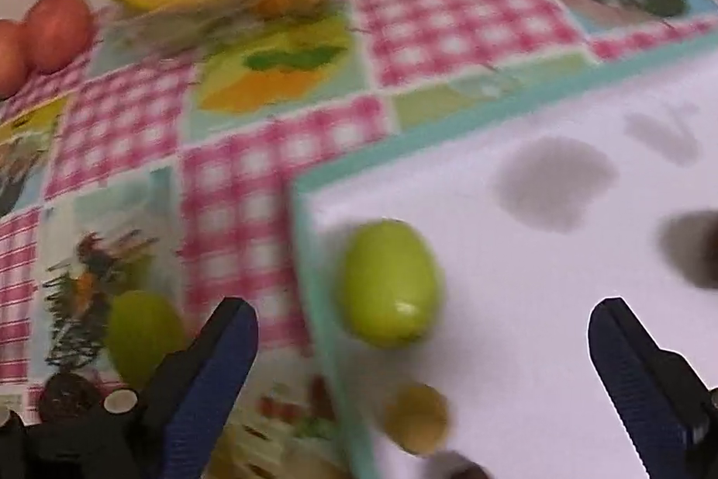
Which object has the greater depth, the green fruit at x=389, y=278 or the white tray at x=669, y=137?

white tray

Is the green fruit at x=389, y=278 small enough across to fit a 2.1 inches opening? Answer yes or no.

Yes.

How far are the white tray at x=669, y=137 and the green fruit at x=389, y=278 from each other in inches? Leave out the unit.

6.3

